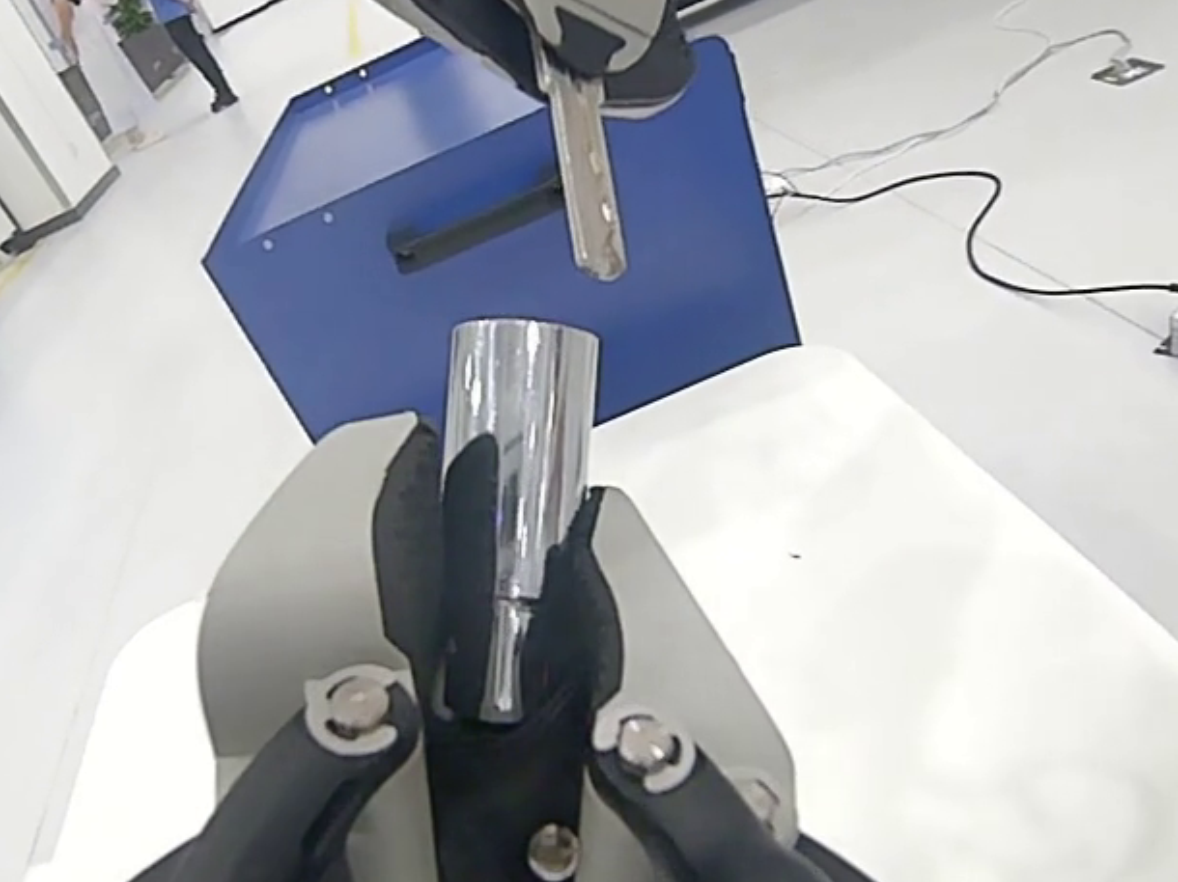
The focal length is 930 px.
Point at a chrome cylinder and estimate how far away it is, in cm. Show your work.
Position in the image: (518, 381)
Edges: (495, 721), (527, 321)
Apparent size = sqrt((527 - 495)^2 + (721 - 321)^2) = 401 px
True size: about 5.3 cm
Depth = focal length * true size / apparent size = 930 * 5.3 / 401 = 12.3 cm
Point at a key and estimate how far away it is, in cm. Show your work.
Position in the image: (578, 126)
Edges: (568, 69), (607, 280)
Apparent size = sqrt((607 - 568)^2 + (280 - 69)^2) = 215 px
True size: about 3.0 cm
Depth = focal length * true size / apparent size = 930 * 3.0 / 215 = 13.0 cm
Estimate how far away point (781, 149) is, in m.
2.592
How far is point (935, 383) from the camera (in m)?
1.567
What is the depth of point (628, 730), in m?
0.090
